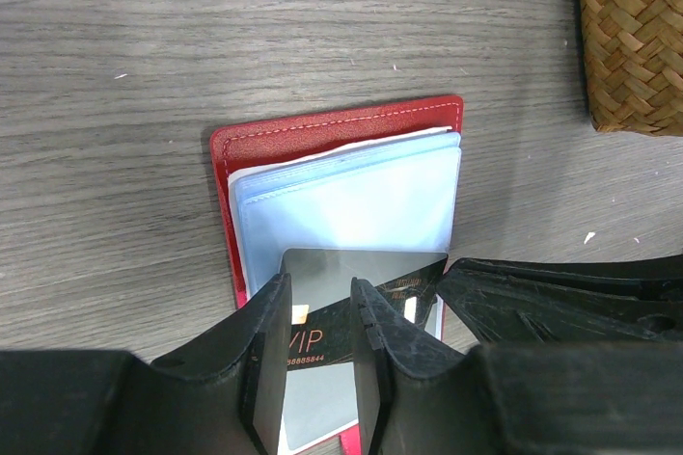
Down or up: in the picture, where is the red card holder at (267, 142) compared with the woven brown divided tray at (659, 42)?

Down.

Answer left or right: which side of the woven brown divided tray at (659, 42) is the hand on in the photo?

Left.

The red card holder at (267, 142) left of the jaws?

Yes.

